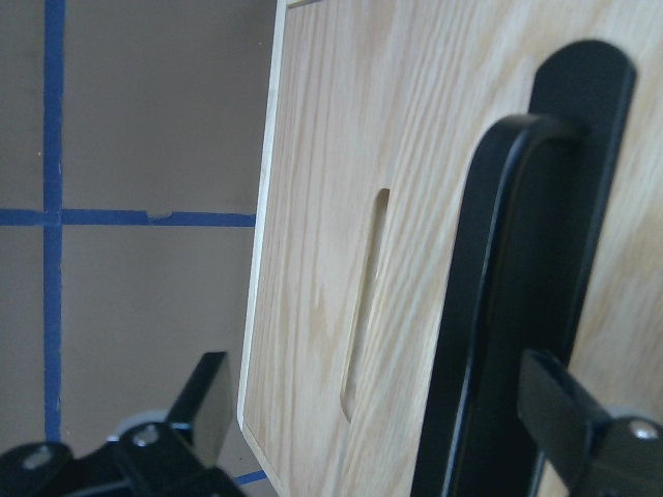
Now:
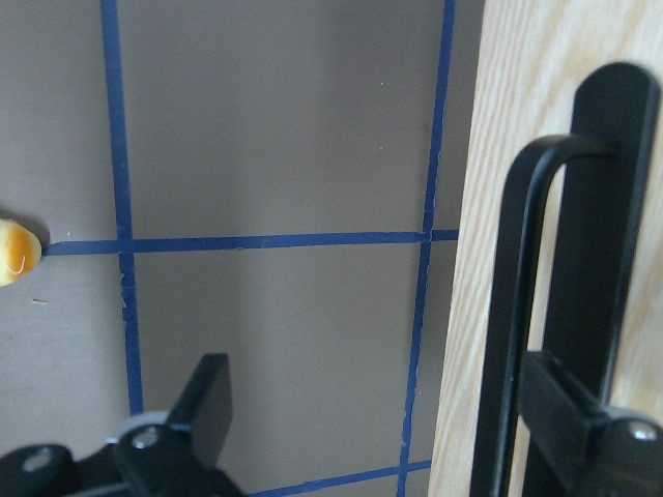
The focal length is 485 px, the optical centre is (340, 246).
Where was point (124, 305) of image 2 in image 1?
out of view
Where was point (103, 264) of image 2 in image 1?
out of view
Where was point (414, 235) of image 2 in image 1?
[30, 215]
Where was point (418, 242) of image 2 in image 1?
[37, 225]
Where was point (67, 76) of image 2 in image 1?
out of view
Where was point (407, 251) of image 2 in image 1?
[19, 237]
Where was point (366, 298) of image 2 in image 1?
out of view
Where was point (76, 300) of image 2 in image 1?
out of view
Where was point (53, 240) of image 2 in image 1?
out of view
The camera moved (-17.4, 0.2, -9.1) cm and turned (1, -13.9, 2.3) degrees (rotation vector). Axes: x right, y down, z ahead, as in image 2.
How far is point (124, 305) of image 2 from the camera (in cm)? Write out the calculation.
Match in image 1: out of view, so can't triangulate
Depth ~ 35.7 cm
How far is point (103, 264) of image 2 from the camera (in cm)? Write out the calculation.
Match in image 1: out of view, so can't triangulate
Depth ~ 34.4 cm
